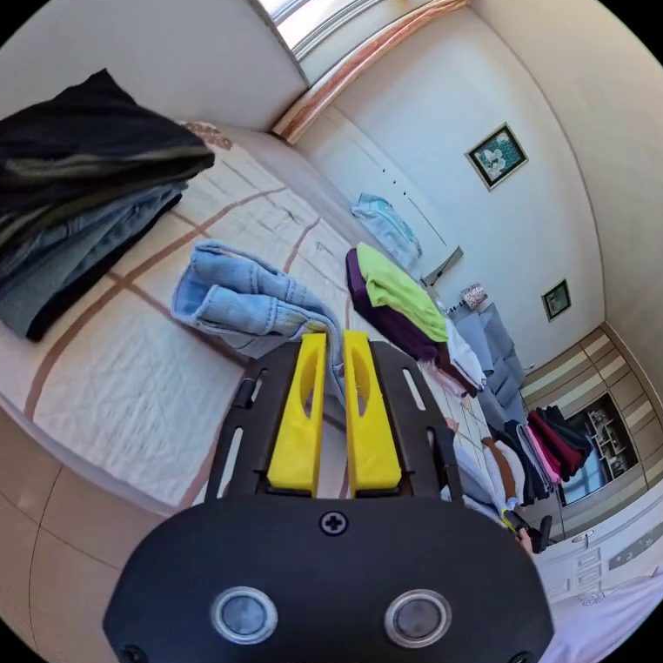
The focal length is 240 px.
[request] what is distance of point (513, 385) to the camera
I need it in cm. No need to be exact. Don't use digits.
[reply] three hundred fifty-one centimetres
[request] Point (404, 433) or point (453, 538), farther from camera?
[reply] point (404, 433)
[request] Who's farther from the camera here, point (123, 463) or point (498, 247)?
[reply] point (498, 247)
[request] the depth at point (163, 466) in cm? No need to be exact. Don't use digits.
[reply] twenty-one centimetres
